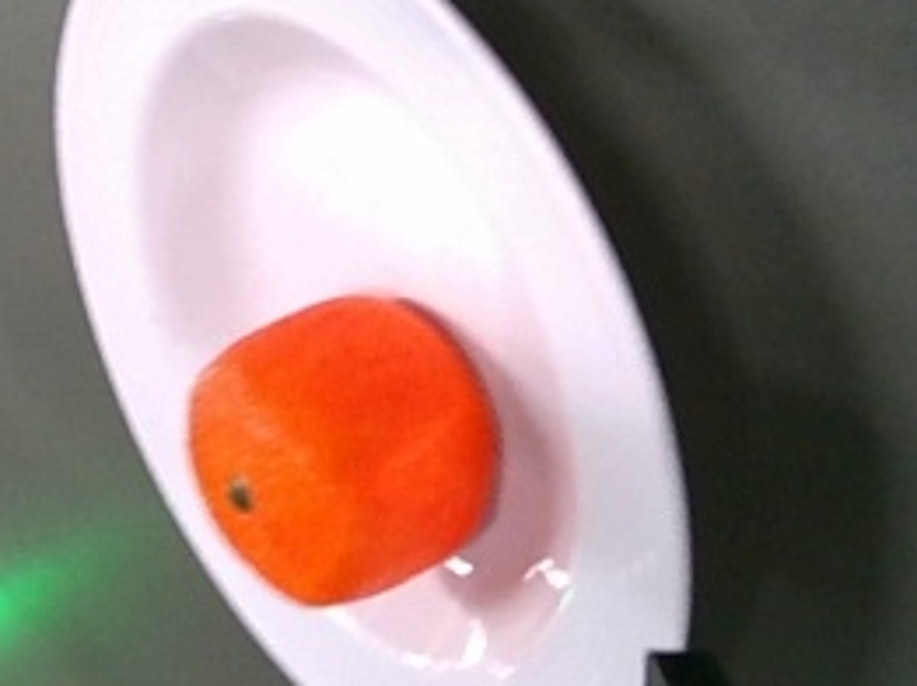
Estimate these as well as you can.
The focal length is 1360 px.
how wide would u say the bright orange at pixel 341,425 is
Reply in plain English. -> Side to side, the width of the bright orange at pixel 341,425 is about 6.7 cm.
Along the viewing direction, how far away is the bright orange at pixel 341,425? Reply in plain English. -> Seen from the camera, the bright orange at pixel 341,425 lies at a depth of 28.2 cm.
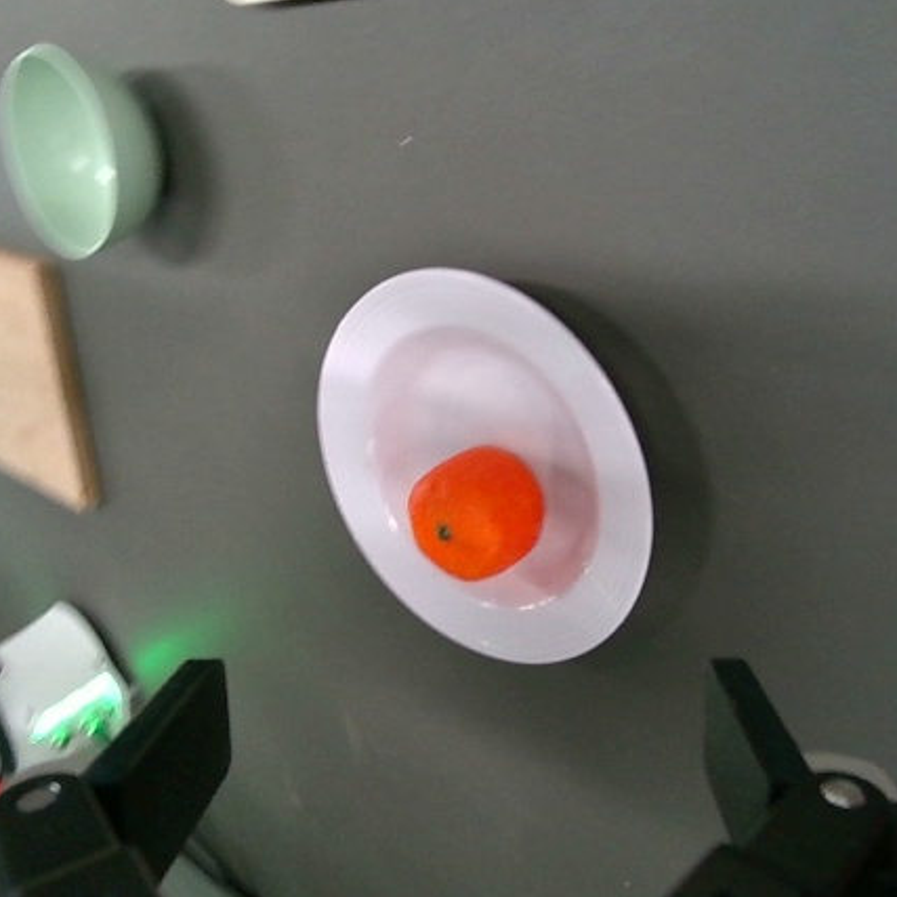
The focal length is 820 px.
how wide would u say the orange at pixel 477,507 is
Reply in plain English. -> Side to side, the width of the orange at pixel 477,507 is about 6.9 cm.
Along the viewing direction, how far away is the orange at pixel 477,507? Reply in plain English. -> Seen from the camera, the orange at pixel 477,507 lies at a depth of 40.2 cm.
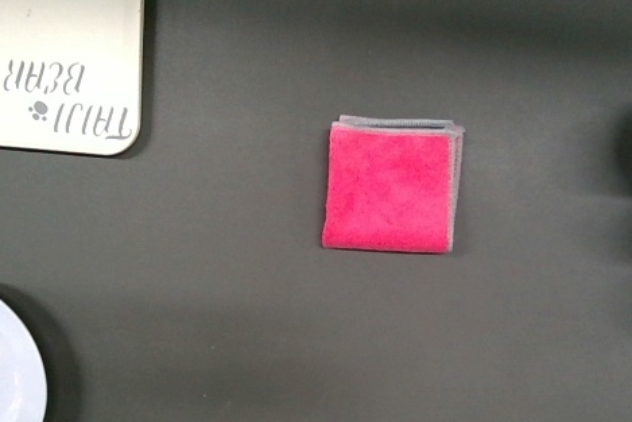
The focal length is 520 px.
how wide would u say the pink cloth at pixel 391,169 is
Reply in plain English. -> Side to side, the width of the pink cloth at pixel 391,169 is about 11.7 cm.
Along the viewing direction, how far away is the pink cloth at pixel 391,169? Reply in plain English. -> Seen from the camera, the pink cloth at pixel 391,169 lies at a depth of 47.6 cm.
